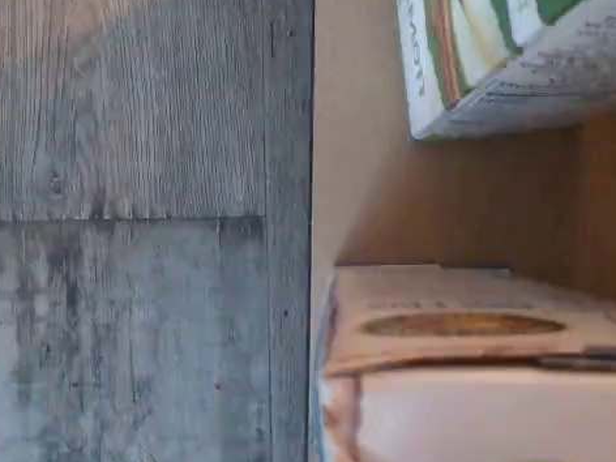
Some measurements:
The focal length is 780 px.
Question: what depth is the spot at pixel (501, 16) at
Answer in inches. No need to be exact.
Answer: ~6 inches

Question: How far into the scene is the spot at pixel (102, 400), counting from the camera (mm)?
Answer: ~380 millimetres

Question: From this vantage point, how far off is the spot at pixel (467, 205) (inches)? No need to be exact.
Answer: ~12 inches

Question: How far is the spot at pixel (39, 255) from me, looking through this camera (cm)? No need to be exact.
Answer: ~38 centimetres

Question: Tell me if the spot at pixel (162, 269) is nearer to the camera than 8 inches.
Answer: no

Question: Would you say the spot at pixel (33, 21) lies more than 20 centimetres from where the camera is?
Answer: yes

